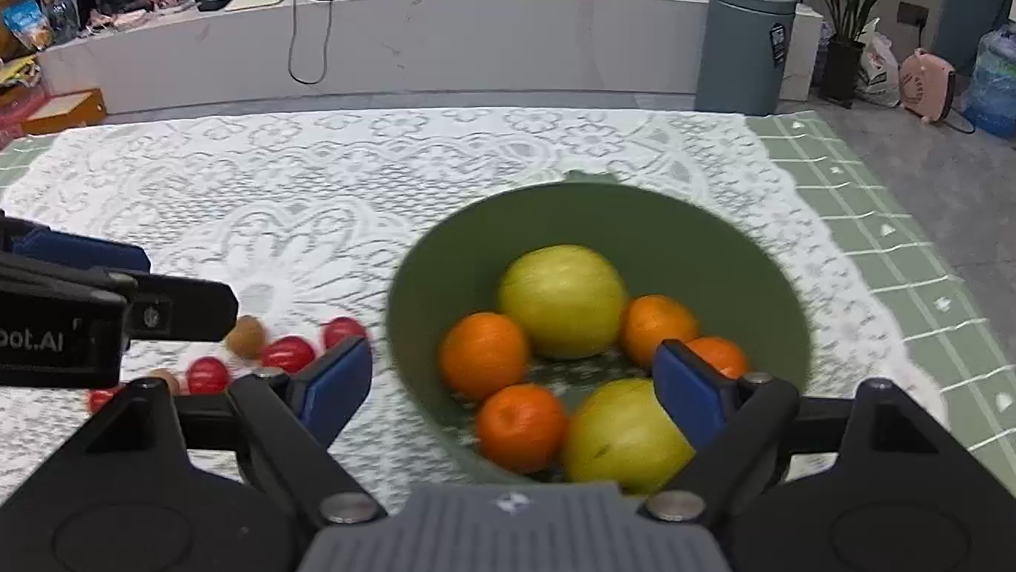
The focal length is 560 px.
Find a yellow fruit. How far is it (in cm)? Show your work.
Position in the image: (565, 296)
Opposite edges: (526, 254), (608, 346)
Size in the image = √((608 - 526)² + (346 - 254)²) = 123 px
Physical size ≈ 6.6 cm
Depth = focal length · physical size / size in the image = 560 · 6.6 / 123 = 30.0 cm
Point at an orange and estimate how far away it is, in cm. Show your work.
Position in the image: (483, 349)
Opposite edges: (440, 374), (524, 333)
Size in the image = √((524 - 440)² + (374 - 333)²) = 93 px
Physical size ≈ 4.7 cm
Depth = focal length · physical size / size in the image = 560 · 4.7 / 93 = 28.3 cm
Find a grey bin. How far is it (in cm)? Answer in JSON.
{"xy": [751, 17], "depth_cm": 128.7}
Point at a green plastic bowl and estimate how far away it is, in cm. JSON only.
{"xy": [664, 245], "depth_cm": 31.4}
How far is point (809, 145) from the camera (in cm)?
54.3
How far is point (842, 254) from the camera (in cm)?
39.4
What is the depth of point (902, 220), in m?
0.432
